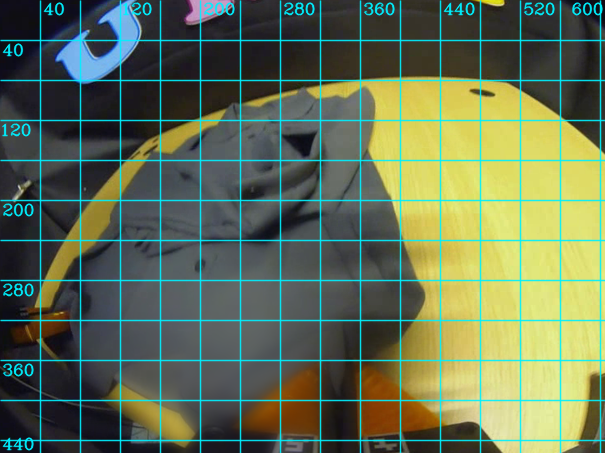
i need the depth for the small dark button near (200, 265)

Estimated at 9.9 in.

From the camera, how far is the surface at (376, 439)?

I'd say 2.1 in.

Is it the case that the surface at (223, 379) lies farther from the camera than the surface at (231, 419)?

Yes.

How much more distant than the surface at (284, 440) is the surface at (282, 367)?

3.8 in.

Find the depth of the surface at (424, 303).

Estimated at 6.3 in.

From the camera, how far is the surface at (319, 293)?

Looks like 7.4 in.

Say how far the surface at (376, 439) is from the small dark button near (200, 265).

The distance is about 9.4 in.

